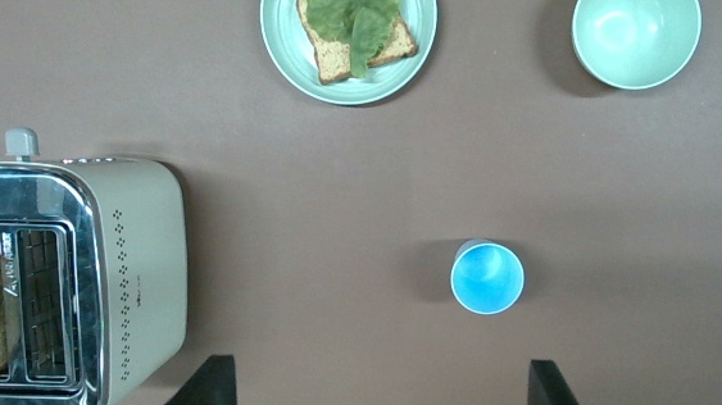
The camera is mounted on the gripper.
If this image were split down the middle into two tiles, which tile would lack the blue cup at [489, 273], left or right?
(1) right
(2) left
(2) left
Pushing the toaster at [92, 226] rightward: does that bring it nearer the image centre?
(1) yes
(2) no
(1) yes
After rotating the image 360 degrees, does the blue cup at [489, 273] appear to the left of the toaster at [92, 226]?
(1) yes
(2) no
(2) no
